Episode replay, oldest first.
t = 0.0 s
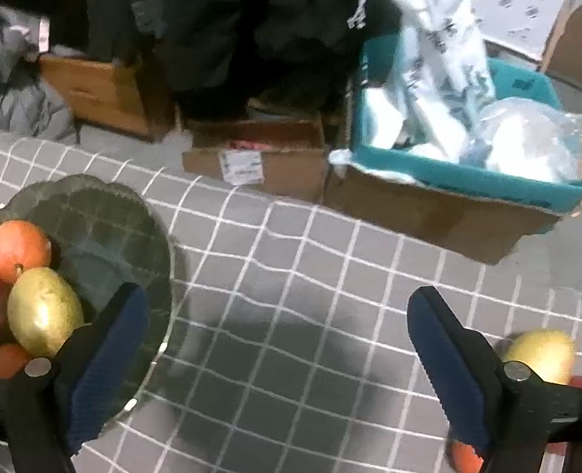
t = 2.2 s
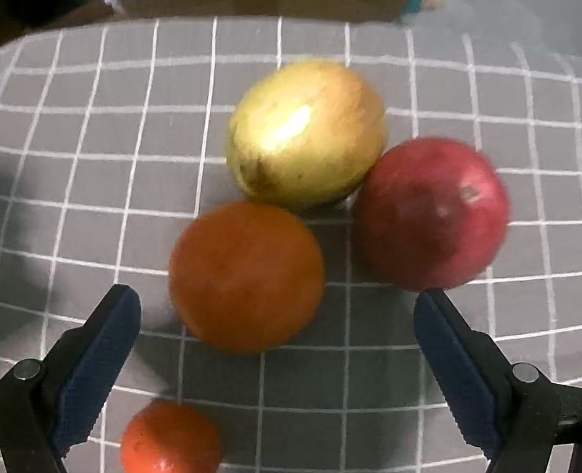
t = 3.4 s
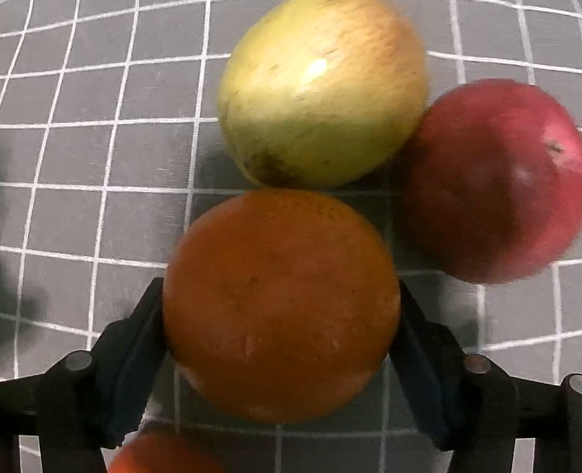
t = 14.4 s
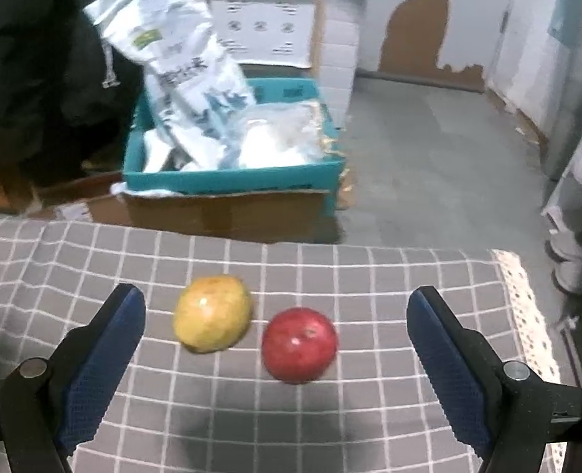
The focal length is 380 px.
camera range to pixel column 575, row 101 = 105 centimetres
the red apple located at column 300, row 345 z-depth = 32 centimetres
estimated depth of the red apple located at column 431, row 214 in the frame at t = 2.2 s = 14 centimetres
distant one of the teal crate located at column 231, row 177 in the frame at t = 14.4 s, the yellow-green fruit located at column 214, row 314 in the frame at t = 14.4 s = the teal crate
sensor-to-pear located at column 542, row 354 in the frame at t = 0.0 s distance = 23 centimetres
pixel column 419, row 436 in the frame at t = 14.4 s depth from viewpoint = 32 centimetres
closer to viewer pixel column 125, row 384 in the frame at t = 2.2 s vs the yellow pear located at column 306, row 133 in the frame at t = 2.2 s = the yellow pear located at column 306, row 133 in the frame at t = 2.2 s
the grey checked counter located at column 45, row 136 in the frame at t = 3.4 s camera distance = 16 centimetres
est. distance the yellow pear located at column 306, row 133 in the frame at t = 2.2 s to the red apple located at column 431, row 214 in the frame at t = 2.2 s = 6 centimetres
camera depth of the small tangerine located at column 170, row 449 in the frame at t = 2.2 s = 13 centimetres
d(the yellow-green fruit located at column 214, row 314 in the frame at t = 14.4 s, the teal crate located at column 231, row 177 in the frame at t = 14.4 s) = 29 centimetres
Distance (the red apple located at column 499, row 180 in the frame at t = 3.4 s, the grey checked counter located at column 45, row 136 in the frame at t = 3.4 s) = 20 centimetres
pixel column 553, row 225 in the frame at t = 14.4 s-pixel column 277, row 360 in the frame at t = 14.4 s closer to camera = pixel column 277, row 360 in the frame at t = 14.4 s
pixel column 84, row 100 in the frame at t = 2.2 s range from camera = 21 centimetres
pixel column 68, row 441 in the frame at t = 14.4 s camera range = 6 centimetres
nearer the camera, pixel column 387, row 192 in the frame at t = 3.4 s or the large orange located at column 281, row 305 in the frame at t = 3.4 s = the large orange located at column 281, row 305 in the frame at t = 3.4 s
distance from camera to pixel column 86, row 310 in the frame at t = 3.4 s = 15 centimetres
